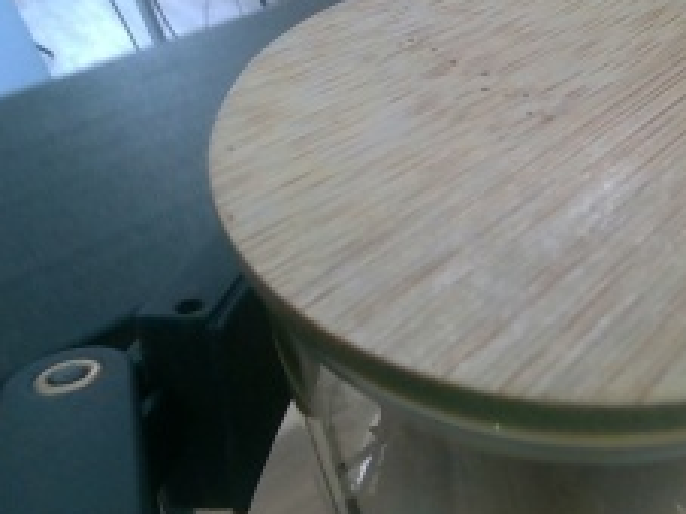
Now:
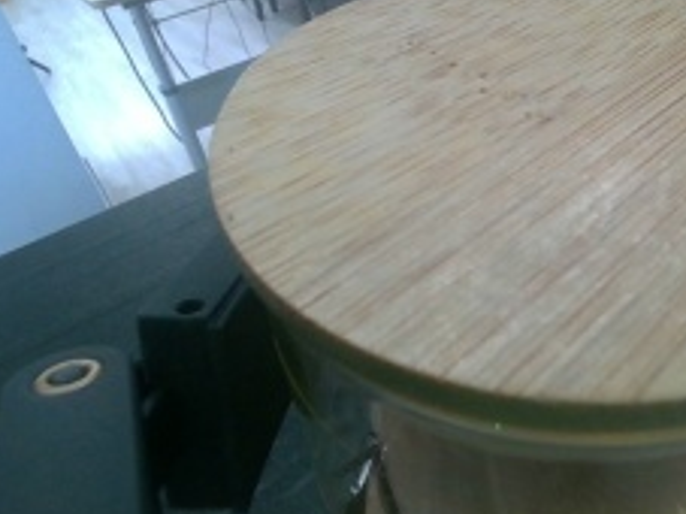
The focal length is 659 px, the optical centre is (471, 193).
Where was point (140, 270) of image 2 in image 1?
[104, 107]
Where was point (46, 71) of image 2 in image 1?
[51, 55]
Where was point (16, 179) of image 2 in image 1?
hidden
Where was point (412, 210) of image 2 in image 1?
moved
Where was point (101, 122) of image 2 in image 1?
hidden
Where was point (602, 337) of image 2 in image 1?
on the gripper
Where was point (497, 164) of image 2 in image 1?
moved
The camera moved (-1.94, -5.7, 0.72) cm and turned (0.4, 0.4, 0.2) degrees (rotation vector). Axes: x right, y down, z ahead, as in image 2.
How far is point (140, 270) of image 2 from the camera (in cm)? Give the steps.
Same point in image 1: (104, 107)
Lens distortion: small
Corrected for the turn = (104, 107) rotated by (-0.4, -0.4, -0.2) degrees = (98, 113)
Disparity in y = 113 - 270 = -157 px
Pixels from centre = 113 - 193 = -80 px
Depth = (focal length * move down - pixels from centre * move ahead) / disparity = (659 * (-5.7) - (-80) * 0.72) / (-157) = (-3756.3 - (-57.6)) / (-157) = -3698.7 / (-157) = 23.6 cm
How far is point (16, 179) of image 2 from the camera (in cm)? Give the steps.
Same point in image 1: hidden, so can't triangulate
Depth by eye: about 150.2 cm
